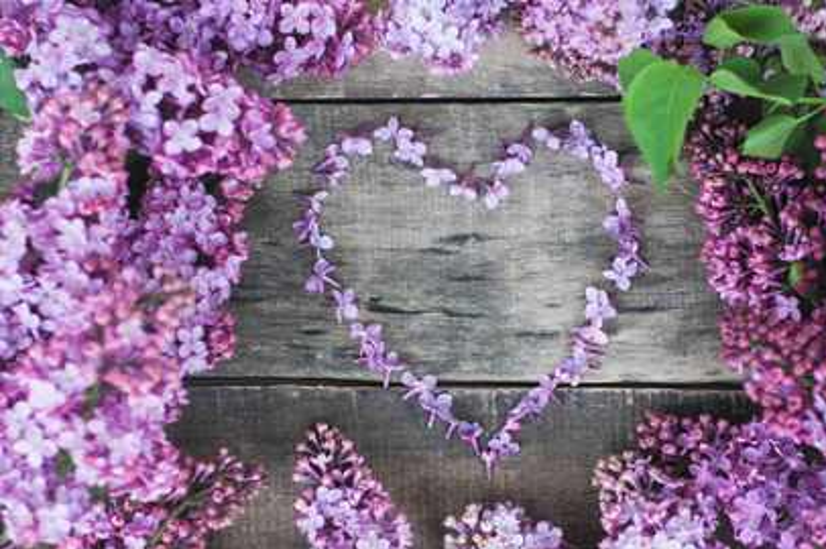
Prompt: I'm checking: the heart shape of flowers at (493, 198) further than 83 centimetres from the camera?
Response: no

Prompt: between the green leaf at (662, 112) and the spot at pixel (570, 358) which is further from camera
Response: spot at pixel (570, 358)

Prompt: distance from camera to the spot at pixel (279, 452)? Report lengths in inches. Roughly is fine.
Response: 22

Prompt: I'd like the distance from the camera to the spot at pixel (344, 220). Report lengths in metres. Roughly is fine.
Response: 0.55

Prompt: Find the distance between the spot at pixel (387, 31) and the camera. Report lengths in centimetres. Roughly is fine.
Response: 52

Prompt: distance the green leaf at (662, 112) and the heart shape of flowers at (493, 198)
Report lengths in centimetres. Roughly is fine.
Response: 11

